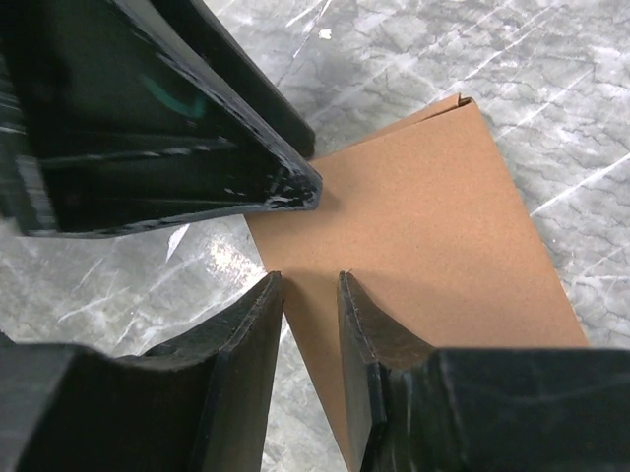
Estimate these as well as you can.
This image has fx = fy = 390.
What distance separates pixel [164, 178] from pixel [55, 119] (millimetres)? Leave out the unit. 31
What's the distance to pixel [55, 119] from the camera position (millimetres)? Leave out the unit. 95
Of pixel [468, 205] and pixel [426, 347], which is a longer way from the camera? pixel [468, 205]
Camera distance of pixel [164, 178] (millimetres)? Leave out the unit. 117
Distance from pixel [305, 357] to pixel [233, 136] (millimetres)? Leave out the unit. 91
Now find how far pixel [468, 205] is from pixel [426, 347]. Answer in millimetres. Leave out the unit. 91
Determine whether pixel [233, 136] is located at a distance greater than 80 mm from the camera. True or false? true
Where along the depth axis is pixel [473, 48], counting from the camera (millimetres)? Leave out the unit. 192
